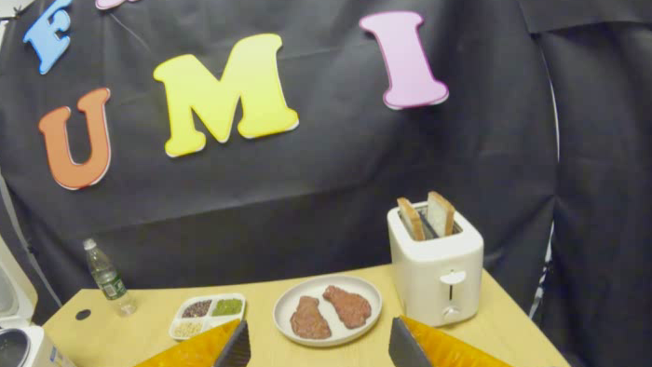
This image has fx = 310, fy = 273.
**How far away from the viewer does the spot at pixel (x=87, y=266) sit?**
Its depth is about 71.6 cm.

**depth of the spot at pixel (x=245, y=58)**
Looks like 69.7 cm.

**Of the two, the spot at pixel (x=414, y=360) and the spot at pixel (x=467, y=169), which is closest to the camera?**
The spot at pixel (x=414, y=360) is the nearer one.

